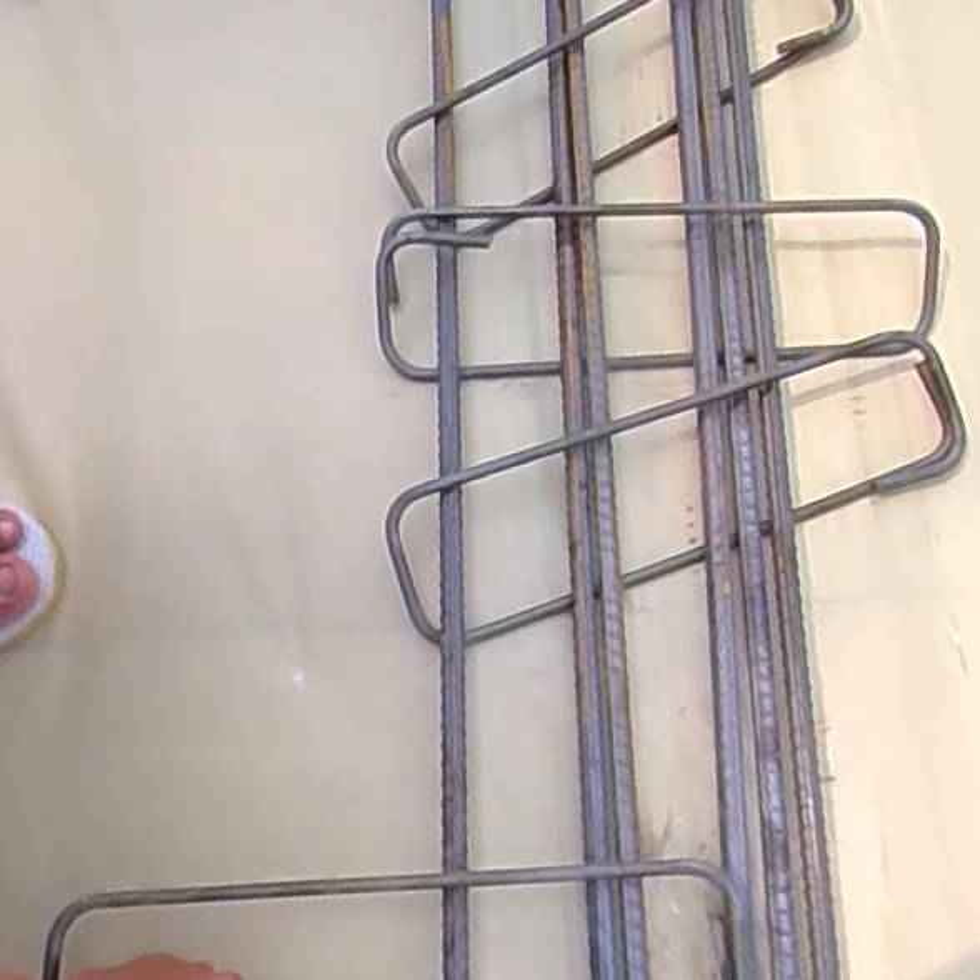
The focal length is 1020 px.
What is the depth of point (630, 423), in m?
0.506
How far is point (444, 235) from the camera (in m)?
0.535
